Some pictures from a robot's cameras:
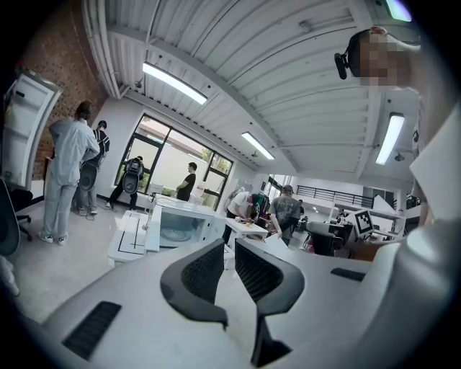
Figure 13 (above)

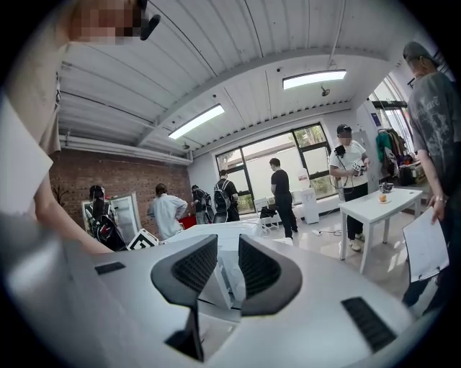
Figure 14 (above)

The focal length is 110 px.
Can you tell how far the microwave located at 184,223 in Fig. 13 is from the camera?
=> 0.80 m, roughly.
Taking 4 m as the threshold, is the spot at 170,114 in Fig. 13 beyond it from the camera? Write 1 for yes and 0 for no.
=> 0
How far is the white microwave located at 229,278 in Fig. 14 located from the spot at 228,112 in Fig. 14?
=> It comes to 2.72 m.
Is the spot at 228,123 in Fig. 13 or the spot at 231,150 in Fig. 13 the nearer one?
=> Looks like the spot at 228,123 in Fig. 13.
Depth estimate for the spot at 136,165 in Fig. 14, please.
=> I'd estimate 2.18 m.
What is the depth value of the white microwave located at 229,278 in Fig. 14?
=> 0.30 m.
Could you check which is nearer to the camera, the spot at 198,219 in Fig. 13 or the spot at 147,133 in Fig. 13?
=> That's the spot at 198,219 in Fig. 13.
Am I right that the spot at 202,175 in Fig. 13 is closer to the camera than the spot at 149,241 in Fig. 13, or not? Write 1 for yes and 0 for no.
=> 0
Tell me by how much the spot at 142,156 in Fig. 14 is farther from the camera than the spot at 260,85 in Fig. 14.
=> Around 0.70 m deeper.
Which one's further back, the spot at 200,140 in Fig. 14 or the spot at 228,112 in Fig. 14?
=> The spot at 200,140 in Fig. 14 is farther.
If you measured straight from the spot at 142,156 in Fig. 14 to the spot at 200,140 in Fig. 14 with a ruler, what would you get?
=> 1.69 m or so.
